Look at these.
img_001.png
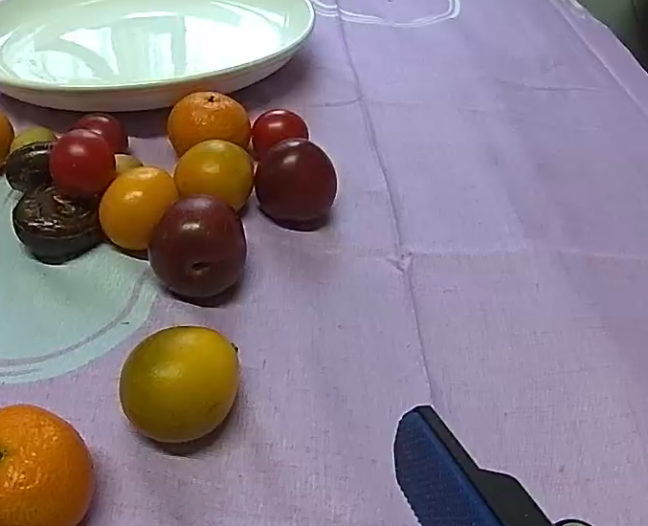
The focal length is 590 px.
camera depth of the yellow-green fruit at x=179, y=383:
177 millimetres.
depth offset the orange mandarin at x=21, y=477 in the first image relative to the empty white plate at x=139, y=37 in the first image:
-268 millimetres.
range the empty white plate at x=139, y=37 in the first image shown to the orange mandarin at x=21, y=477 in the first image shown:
360 millimetres.
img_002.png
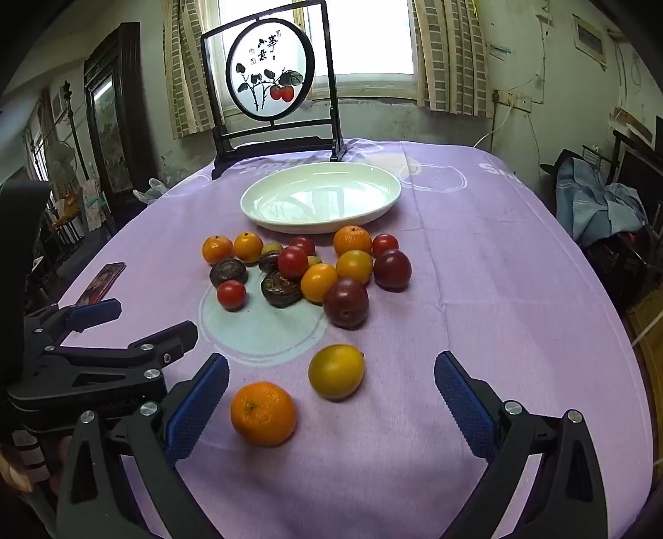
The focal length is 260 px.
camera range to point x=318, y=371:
167 millimetres.
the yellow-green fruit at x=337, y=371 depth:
163 millimetres.
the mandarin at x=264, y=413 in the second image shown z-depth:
139 millimetres.
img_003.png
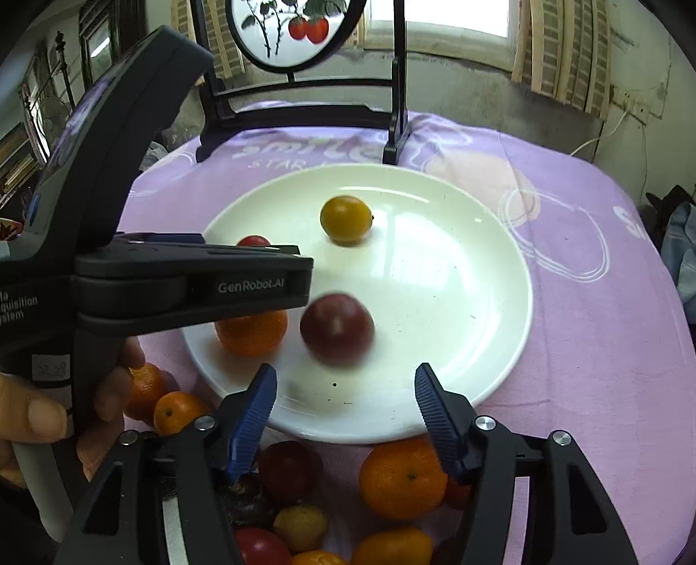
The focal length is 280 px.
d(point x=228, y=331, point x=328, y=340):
57 millimetres.
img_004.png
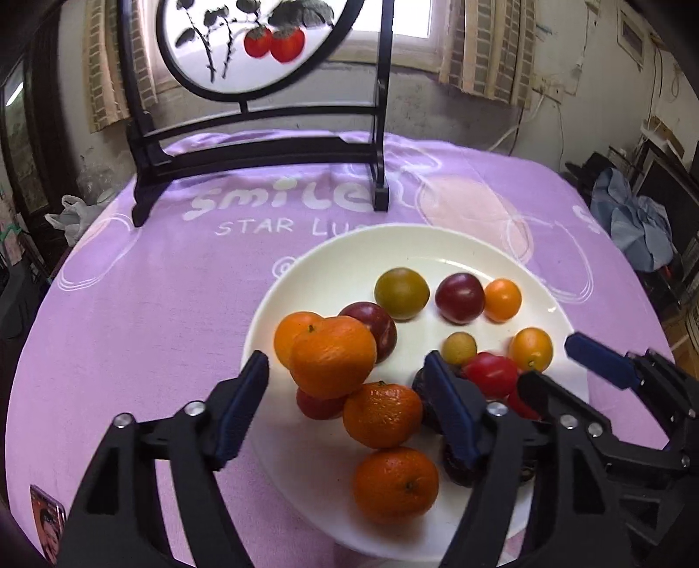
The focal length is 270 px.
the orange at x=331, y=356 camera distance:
119 millimetres.
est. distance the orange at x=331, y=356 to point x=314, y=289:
91 millimetres.
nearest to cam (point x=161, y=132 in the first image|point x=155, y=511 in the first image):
Point x=155, y=511 in the first image.
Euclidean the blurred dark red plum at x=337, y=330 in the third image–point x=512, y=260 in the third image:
143 millimetres.
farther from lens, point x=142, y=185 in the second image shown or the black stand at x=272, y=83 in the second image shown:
Point x=142, y=185 in the second image shown.
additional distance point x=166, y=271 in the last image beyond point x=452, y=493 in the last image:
111 millimetres.
